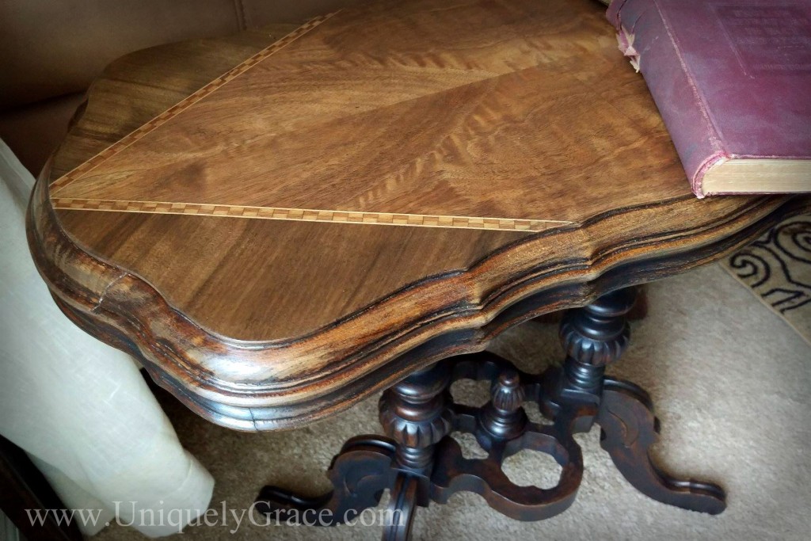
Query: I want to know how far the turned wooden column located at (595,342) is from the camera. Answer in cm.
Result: 121.3
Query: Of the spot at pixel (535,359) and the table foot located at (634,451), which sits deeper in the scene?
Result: spot at pixel (535,359)
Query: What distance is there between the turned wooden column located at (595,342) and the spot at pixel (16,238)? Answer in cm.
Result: 61.0
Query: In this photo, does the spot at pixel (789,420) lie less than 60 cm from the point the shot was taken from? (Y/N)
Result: N
